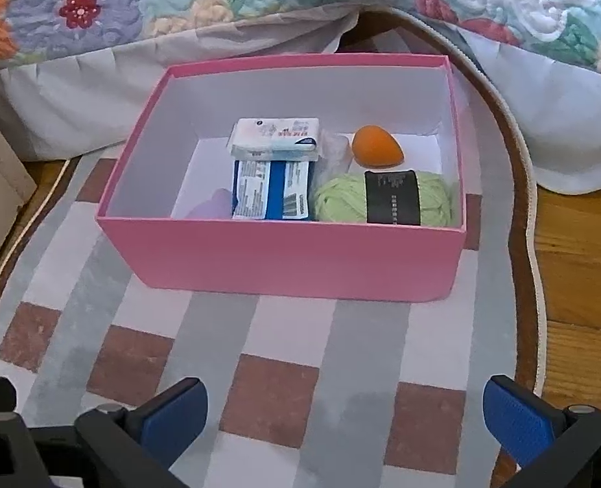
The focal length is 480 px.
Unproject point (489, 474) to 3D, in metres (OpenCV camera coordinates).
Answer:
(0.134, 0.167, 0.301)

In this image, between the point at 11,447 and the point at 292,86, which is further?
the point at 292,86

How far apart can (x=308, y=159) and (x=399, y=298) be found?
5.64 inches

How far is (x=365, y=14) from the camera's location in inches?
18.35

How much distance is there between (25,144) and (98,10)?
202 millimetres

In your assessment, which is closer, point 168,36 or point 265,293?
point 265,293

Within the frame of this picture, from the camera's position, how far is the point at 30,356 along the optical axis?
0.405m

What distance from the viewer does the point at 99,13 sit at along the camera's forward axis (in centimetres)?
45.2

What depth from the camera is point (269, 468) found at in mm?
327

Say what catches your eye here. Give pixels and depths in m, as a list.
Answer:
- orange sponge [377,146]: 0.449 m
- pink box [285,259]: 0.354 m
- green yarn ball [382,197]: 0.365 m
- checked rug [279,345]: 0.383 m

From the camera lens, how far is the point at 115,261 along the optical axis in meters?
0.453

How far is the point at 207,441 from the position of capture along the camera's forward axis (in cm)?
34.4

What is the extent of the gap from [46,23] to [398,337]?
1.591 ft

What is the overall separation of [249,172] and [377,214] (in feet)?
0.403

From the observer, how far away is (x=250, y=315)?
40.2 cm

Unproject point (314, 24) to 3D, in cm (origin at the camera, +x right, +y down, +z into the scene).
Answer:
(1.1, -23.6, 48.2)

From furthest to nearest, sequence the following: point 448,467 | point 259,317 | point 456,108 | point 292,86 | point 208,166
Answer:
point 208,166, point 292,86, point 259,317, point 456,108, point 448,467

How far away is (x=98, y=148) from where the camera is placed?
0.548 m
